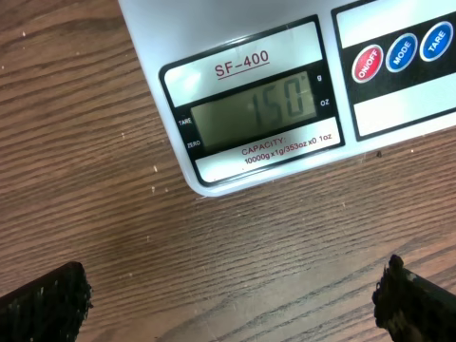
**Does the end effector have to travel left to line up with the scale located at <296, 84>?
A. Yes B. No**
B

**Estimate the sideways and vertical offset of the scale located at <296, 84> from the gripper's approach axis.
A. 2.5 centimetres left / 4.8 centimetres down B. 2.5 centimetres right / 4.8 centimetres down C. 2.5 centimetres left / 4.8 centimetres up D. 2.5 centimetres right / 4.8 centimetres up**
D

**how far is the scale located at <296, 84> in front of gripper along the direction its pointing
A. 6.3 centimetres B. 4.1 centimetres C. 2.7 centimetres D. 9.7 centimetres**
A

